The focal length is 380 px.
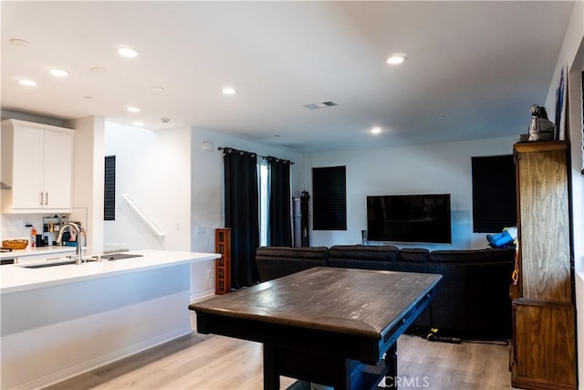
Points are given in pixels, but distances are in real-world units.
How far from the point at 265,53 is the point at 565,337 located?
3.01m

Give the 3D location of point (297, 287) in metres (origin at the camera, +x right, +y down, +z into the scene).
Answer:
(0.03, 0.56, 2.30)

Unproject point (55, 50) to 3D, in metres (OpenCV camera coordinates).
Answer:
(-1.80, -1.10, 2.89)

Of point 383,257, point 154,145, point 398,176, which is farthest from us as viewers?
point 398,176

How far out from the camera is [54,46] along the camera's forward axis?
111 inches

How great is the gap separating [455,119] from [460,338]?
2.99 metres

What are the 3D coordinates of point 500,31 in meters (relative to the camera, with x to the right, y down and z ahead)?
(1.47, -1.15, 2.67)

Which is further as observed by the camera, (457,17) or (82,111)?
(82,111)

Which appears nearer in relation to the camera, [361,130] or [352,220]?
[361,130]

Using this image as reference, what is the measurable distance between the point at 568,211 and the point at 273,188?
5105 mm

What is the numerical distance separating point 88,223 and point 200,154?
5.85 ft

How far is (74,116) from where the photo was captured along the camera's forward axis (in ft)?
16.2

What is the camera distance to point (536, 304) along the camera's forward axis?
8.87 ft

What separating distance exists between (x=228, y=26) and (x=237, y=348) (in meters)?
2.78

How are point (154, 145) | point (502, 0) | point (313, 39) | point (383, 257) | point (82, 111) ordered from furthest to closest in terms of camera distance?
point (154, 145), point (82, 111), point (383, 257), point (313, 39), point (502, 0)

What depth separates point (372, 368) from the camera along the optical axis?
8.37 feet

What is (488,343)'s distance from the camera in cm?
360

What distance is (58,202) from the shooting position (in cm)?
493

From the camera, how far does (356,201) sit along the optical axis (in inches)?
314

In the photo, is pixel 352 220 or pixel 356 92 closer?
pixel 356 92

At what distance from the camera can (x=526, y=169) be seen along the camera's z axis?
275 centimetres

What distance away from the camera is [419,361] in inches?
127

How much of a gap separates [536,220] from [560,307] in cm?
62
